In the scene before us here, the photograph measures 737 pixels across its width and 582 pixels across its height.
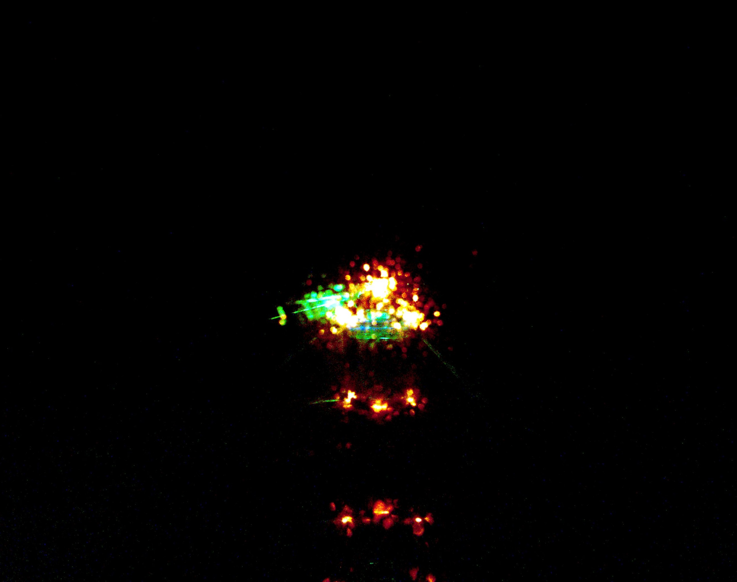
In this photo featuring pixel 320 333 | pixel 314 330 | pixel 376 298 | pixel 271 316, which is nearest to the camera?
pixel 376 298

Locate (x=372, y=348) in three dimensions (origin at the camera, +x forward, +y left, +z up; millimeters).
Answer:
(6427, 23, -1357)

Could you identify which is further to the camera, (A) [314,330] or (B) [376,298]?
(A) [314,330]

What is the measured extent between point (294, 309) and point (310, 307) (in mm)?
4125

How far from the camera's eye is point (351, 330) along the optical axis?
21.2 feet

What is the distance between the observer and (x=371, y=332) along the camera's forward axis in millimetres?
6451

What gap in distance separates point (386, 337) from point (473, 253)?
21.7m

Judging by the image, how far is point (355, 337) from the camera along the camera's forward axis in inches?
257

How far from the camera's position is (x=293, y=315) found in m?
19.8

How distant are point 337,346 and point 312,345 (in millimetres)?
745

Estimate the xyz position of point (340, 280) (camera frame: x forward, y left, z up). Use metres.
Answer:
(6.50, 0.78, 0.20)

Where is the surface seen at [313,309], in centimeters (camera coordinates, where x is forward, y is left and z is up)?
(2596, 566, -184)

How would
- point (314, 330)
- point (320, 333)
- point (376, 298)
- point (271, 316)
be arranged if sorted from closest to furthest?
point (376, 298) < point (320, 333) < point (314, 330) < point (271, 316)

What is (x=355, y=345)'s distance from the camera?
262 inches

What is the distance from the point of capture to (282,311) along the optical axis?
64.0ft

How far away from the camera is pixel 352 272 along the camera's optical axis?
6549mm

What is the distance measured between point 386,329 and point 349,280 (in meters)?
1.47

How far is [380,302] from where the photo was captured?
6.53 metres

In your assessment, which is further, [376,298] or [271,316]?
[271,316]

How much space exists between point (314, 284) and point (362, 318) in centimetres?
2442

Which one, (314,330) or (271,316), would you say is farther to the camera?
(271,316)

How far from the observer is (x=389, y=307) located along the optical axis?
21.4 ft

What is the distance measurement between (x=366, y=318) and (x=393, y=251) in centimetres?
167
